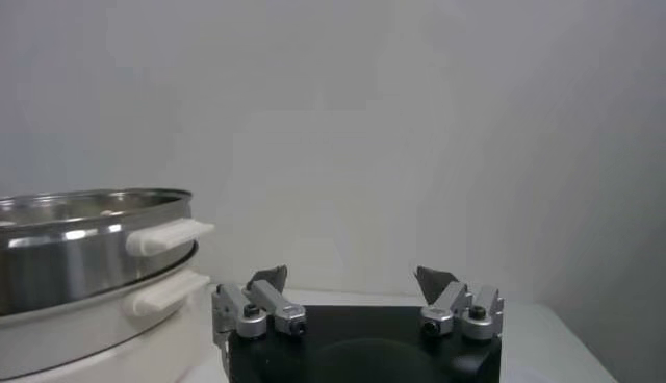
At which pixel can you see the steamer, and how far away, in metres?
[83, 234], 0.301 metres

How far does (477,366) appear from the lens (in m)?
0.128

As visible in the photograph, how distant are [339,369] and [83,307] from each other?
29.5 centimetres

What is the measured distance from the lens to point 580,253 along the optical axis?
1.867 feet

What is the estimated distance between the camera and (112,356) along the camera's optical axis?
32.6 centimetres

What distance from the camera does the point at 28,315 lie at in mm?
279

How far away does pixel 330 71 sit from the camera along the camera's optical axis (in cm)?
61.3

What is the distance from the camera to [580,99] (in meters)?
0.538

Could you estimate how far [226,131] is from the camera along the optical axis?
670mm

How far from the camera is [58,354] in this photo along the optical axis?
0.986 feet

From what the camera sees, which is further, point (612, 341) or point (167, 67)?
point (167, 67)

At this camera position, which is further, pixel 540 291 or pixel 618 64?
pixel 540 291

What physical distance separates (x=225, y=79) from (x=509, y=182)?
55.4cm

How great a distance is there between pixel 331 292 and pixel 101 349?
1.320ft

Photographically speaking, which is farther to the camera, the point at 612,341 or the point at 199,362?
the point at 612,341

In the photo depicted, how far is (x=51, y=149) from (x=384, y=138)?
751 millimetres

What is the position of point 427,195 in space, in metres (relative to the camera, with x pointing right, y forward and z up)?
(0.161, 0.606, -0.004)

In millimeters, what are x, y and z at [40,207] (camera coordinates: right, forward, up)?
(-425, 484, -21)
